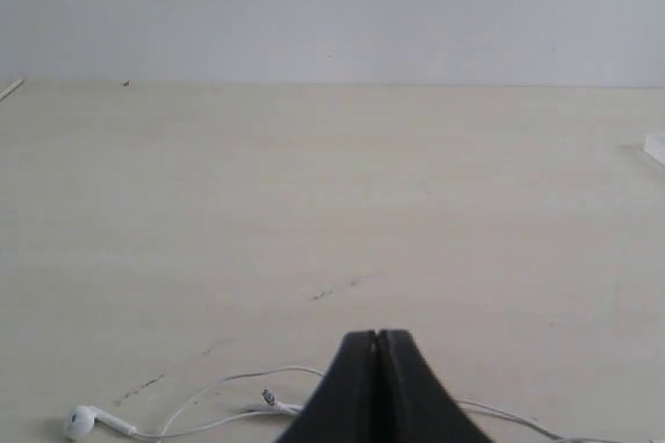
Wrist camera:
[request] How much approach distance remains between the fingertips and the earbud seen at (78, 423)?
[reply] Around 5.4 inches
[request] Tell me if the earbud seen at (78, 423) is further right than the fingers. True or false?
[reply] False
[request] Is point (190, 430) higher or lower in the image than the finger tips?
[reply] Lower
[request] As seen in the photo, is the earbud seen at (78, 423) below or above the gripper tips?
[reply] Below
